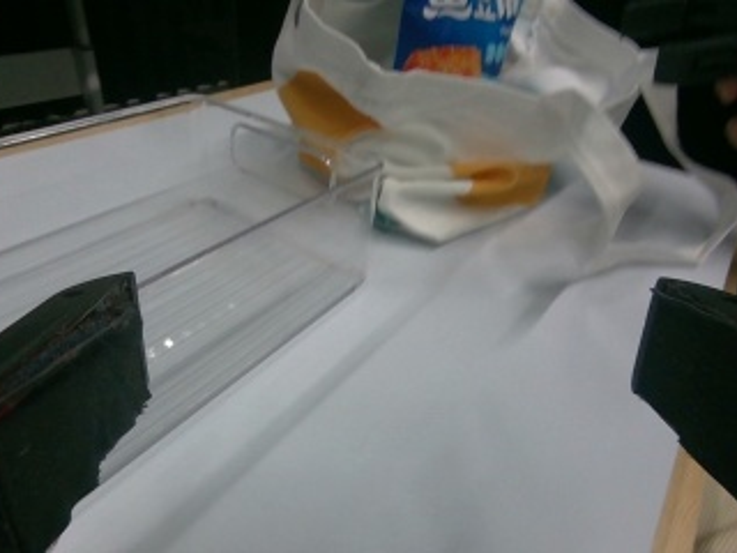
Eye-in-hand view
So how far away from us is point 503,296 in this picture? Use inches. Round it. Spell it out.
twelve inches

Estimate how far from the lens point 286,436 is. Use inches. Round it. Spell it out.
eight inches

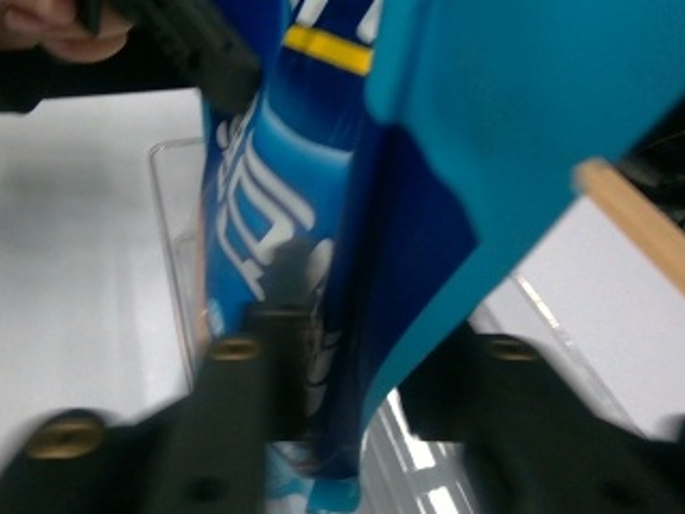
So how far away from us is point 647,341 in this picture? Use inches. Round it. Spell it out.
twelve inches

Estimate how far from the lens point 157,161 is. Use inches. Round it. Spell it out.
ten inches

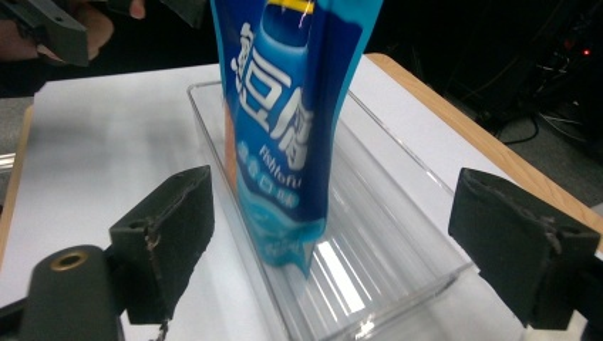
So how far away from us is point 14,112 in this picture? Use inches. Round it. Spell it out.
fifty inches

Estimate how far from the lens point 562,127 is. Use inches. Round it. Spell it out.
sixty-two inches

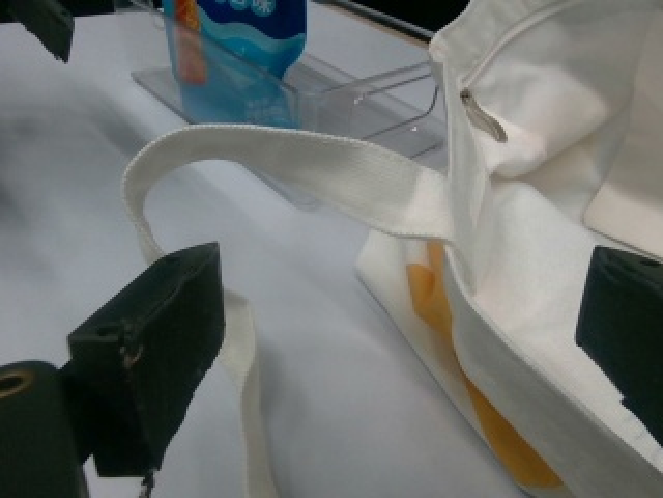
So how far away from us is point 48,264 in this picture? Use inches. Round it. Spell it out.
ten inches

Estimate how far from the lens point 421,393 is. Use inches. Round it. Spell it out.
eight inches

